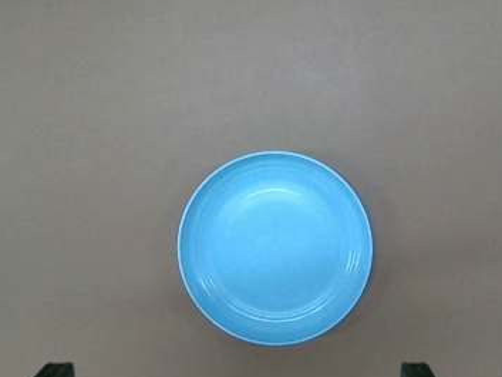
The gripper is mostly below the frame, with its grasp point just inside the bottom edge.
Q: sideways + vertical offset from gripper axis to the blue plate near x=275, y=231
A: 1.0 centimetres right, 4.2 centimetres down
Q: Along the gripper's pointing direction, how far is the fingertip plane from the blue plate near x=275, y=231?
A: roughly 40.7 centimetres
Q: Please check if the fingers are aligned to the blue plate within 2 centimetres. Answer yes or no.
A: no
